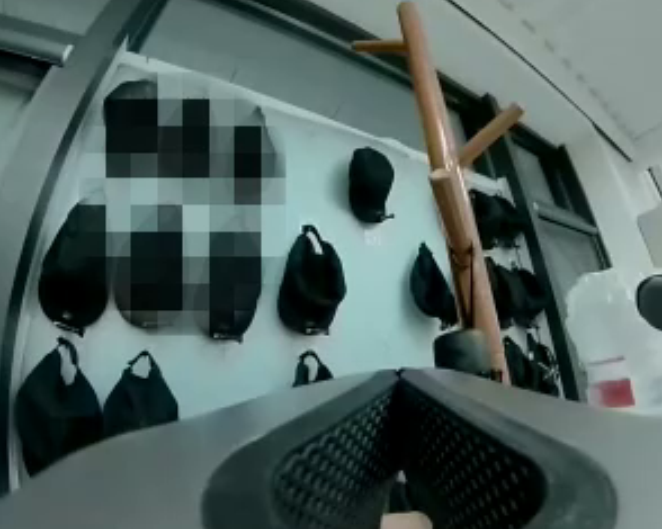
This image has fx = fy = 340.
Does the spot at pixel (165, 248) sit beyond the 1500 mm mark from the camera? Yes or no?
No

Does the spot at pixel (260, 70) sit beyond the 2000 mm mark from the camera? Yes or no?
No

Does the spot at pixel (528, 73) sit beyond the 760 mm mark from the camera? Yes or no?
Yes

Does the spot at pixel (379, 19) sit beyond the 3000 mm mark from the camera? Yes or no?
No

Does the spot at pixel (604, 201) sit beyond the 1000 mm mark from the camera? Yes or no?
Yes

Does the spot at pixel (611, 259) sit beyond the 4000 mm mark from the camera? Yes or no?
No

